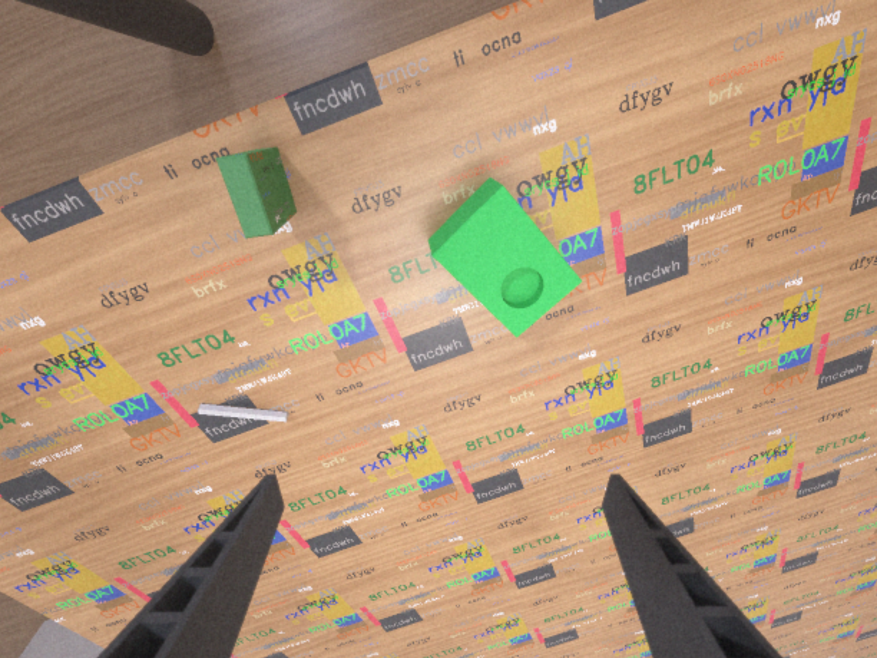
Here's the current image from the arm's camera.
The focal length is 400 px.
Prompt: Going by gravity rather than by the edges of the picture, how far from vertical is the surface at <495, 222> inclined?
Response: about 90 deg

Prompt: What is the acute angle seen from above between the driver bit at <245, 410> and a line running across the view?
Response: about 12 deg

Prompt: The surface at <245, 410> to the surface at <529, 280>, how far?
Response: about 21 cm

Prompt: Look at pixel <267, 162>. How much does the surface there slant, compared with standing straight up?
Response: about 0 deg

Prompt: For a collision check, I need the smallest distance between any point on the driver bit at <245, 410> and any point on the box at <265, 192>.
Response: about 14 cm

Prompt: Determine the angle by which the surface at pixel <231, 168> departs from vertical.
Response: about 90 deg

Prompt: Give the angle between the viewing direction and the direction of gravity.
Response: about 28 deg

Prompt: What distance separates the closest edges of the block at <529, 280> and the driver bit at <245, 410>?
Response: about 16 cm

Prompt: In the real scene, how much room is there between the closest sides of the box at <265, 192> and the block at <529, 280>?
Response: about 7 cm

